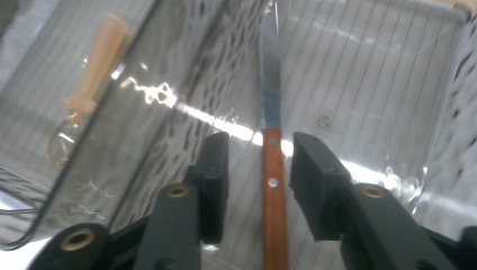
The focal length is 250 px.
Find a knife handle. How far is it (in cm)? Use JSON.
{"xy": [276, 237], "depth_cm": 13.9}
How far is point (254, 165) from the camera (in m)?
0.176
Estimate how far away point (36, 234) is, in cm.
10.5
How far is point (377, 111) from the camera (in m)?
0.179
